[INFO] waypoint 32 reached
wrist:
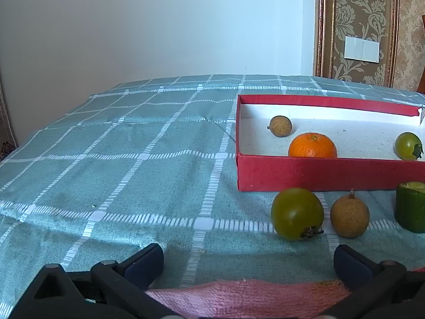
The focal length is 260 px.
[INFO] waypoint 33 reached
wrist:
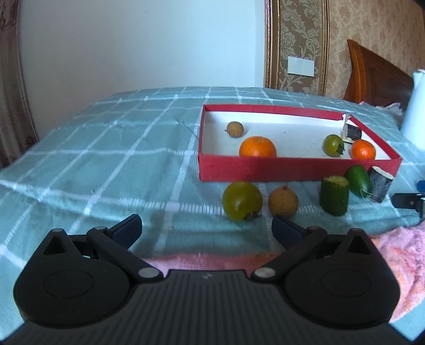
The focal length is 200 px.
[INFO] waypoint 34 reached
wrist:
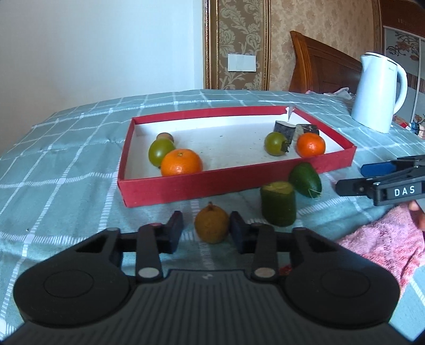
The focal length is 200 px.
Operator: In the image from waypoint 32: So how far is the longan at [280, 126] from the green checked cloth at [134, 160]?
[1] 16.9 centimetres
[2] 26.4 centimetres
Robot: 1
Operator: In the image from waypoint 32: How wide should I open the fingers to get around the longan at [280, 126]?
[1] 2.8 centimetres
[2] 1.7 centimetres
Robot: 1
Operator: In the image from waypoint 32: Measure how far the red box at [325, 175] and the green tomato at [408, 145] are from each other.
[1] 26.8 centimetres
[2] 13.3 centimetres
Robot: 2
